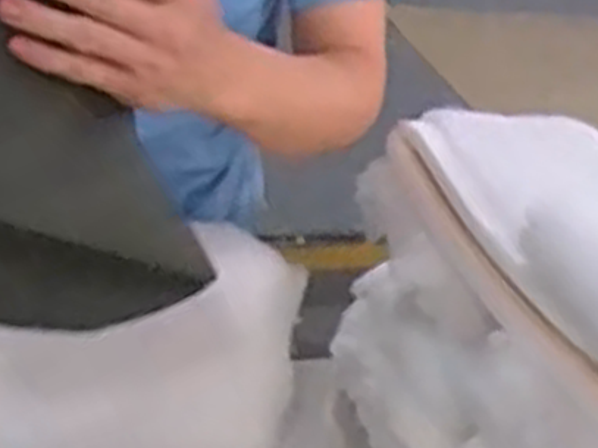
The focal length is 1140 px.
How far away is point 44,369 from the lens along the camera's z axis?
953 millimetres

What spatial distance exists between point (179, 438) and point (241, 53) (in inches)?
16.01

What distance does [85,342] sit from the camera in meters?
0.946

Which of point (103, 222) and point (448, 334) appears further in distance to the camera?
point (448, 334)

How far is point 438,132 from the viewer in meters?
0.956

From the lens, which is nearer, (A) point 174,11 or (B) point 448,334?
(A) point 174,11

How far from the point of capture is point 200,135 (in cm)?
98.9

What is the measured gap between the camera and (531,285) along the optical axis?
2.544 feet

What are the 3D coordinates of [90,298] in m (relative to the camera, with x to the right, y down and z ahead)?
(-0.144, 0.052, 0.778)

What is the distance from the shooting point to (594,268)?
71.1 cm

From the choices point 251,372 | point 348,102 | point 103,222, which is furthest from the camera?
point 251,372

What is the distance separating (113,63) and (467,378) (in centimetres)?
35.9

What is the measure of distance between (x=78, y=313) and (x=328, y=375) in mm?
432

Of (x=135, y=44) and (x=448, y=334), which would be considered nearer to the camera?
(x=135, y=44)

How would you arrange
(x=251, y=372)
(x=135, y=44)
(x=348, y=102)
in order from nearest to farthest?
1. (x=135, y=44)
2. (x=348, y=102)
3. (x=251, y=372)

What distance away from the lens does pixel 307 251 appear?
295.9 centimetres

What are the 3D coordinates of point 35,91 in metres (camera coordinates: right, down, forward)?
(-0.154, -0.077, 0.661)

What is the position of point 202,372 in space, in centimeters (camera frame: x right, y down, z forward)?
(-8.4, 12.8, 97.7)

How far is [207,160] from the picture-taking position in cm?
101.1

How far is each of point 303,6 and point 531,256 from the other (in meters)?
0.332

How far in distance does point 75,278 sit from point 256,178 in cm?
37.1

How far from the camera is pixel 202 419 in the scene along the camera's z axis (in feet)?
3.268

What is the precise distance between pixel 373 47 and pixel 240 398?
1.054 ft
